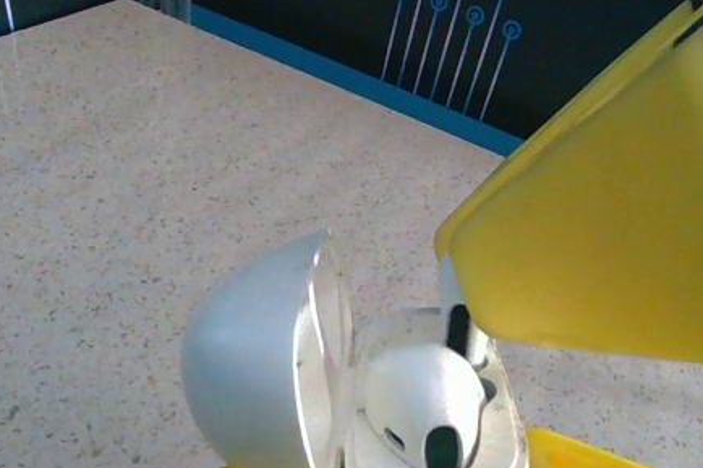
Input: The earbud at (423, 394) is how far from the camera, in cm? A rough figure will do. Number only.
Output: 7
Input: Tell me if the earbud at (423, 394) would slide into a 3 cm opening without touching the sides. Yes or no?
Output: Yes
